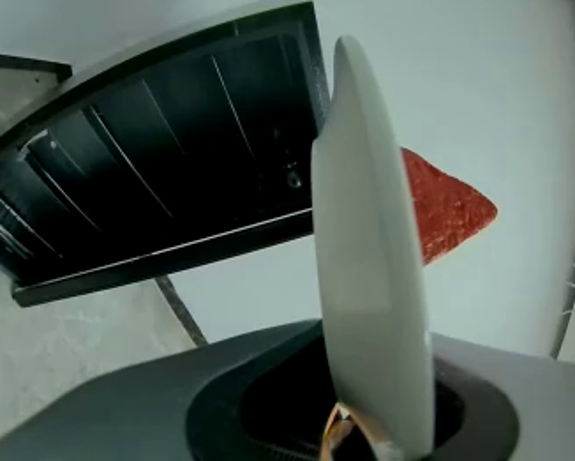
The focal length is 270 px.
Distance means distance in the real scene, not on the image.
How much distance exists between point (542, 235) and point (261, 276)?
166.1 cm

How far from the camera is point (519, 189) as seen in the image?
108.5 centimetres

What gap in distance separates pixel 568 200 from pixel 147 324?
2.468 metres

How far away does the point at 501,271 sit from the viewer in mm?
1257

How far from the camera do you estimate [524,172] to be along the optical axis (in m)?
1.029

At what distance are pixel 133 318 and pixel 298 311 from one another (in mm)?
806

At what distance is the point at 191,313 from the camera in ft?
4.873

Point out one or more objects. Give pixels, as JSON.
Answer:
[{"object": "watermelon slice", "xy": [447, 207]}, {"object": "plate", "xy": [371, 242]}, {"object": "fridge", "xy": [136, 170]}]

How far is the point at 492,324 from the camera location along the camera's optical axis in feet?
4.923

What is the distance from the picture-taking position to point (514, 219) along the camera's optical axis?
3.792 ft

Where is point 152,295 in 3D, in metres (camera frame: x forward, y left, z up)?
(1.363, 0.696, -0.347)

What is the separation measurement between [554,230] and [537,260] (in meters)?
0.230

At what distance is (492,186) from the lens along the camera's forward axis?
1.090 meters

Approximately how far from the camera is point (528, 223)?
116.2cm

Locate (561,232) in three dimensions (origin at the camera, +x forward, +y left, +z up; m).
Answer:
(1.176, -1.730, -0.099)
